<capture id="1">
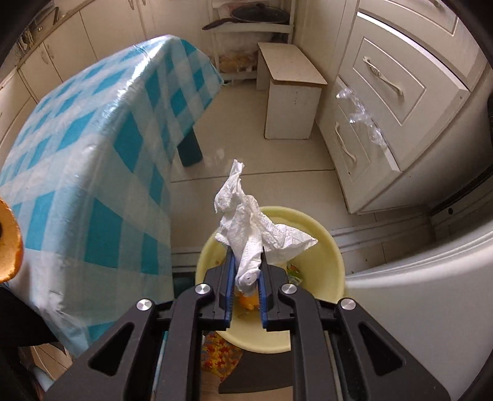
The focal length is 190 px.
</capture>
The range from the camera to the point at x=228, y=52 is 66.2 cm.
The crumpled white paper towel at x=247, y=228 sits 10.3 cm from the camera.
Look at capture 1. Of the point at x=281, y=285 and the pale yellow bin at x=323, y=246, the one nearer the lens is the point at x=281, y=285.
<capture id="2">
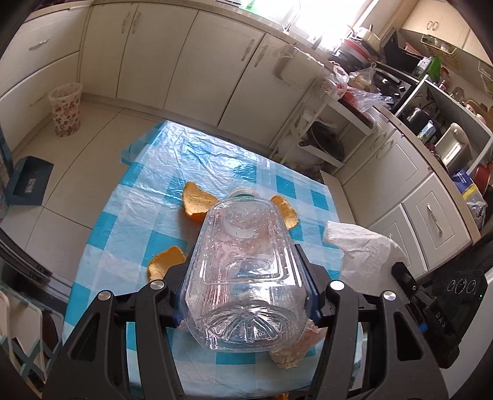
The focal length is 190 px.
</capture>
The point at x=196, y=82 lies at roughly 88.5 cm from the camera.
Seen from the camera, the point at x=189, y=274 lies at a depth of 8.6 cm.
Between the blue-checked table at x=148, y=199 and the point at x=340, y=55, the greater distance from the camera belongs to the point at x=340, y=55.
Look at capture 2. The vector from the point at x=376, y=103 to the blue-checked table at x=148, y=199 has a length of 119.4 cm.
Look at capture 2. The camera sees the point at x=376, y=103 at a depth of 79.8 cm.
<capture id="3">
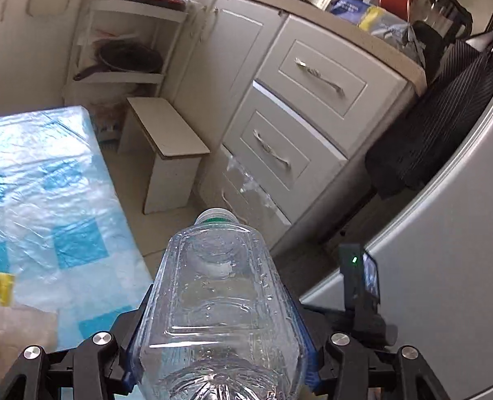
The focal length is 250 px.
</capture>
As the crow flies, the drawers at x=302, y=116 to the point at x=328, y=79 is 11.1 cm.
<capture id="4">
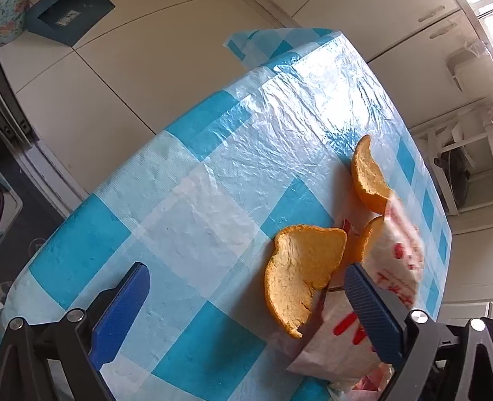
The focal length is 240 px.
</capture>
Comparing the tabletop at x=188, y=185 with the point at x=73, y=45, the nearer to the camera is the tabletop at x=188, y=185.
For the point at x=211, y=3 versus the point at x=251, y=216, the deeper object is the point at x=211, y=3.
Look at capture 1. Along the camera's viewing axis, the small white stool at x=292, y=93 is 47.7 cm out.
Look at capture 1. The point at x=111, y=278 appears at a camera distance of 13.3 cm.
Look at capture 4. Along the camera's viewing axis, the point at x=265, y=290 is 13.1 cm out.
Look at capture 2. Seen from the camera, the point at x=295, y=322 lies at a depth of 7.3 cm.
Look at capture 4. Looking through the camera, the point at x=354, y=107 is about 25.0 cm away.
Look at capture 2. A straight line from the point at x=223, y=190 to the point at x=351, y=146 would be 96.9 cm long.
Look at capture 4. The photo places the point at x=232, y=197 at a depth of 14.9 cm.
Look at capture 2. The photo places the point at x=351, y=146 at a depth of 97.4 cm.
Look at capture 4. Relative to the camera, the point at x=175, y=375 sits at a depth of 10.7 cm.
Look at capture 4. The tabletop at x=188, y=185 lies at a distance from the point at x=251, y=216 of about 4.4 cm.
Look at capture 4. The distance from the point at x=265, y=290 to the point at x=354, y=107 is 22.9 cm.
